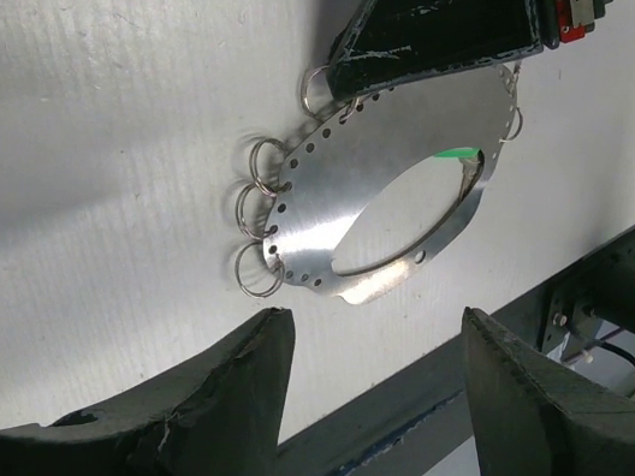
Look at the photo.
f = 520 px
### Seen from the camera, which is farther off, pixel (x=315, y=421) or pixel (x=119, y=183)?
Pixel (x=315, y=421)

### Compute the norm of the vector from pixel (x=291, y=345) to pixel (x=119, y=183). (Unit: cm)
8.6 centimeters

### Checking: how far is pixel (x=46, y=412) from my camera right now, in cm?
19.7 centimeters

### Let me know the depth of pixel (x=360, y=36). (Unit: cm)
20.3 centimeters

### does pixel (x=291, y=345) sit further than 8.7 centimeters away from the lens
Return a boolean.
True

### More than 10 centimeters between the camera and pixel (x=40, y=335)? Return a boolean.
True

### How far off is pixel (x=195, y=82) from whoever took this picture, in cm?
19.3 centimeters

